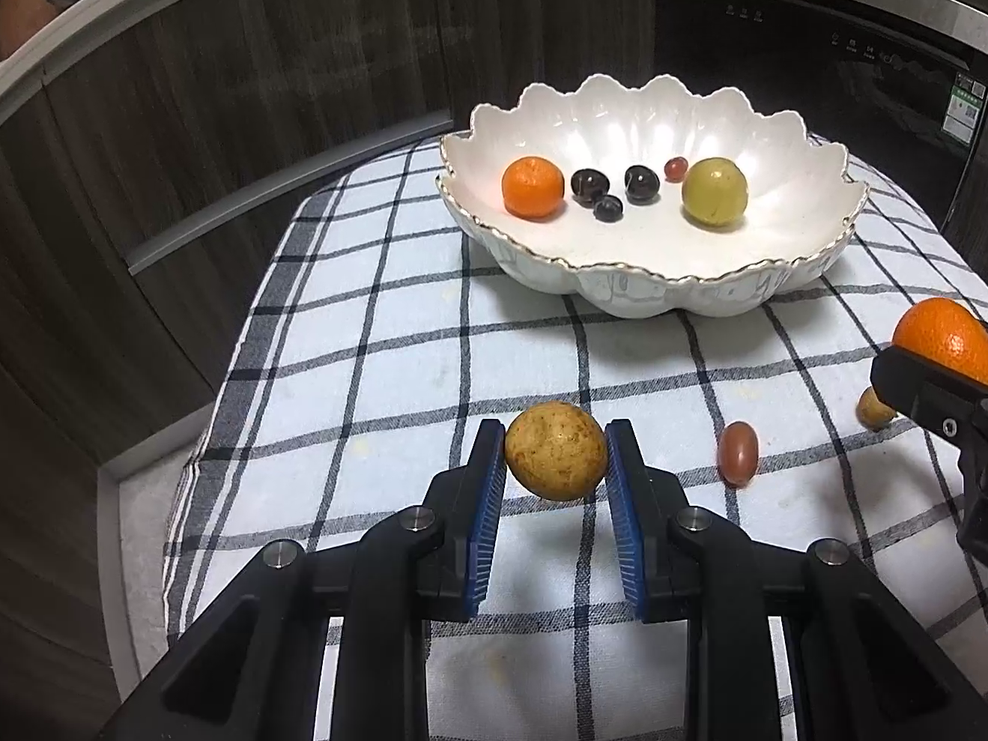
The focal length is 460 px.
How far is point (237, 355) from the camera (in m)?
0.240
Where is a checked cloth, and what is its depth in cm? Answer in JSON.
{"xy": [425, 346], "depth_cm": 25.1}
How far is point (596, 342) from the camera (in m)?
0.249
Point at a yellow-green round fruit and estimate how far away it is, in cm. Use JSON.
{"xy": [715, 192], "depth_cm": 28.8}
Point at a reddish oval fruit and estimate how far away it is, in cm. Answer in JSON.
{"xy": [738, 454], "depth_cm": 17.9}
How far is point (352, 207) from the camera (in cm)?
36.5
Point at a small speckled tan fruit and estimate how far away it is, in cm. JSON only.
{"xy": [555, 460], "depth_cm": 10.6}
